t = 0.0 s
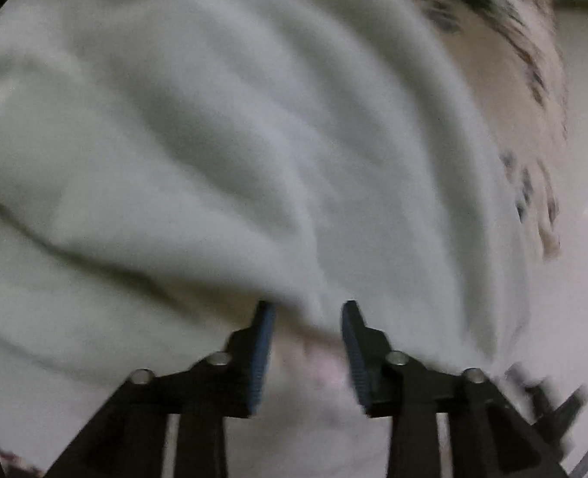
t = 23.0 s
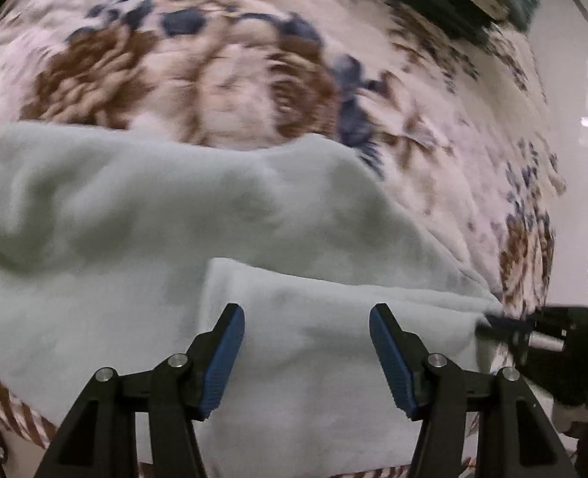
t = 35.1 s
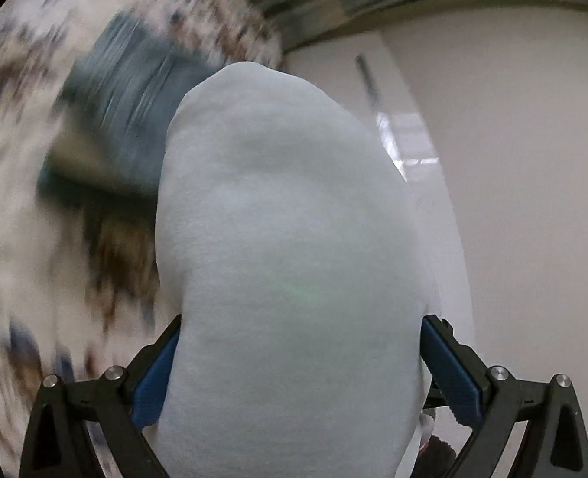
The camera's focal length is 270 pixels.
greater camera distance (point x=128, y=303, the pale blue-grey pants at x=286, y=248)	point x=128, y=303
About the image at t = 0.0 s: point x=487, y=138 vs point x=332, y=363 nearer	point x=332, y=363
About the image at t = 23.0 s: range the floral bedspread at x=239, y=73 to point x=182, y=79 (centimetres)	4.7
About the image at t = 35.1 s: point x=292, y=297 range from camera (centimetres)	8.8
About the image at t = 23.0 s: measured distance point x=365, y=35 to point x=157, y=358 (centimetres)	35.0
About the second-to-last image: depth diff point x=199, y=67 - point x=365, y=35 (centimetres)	-4.7
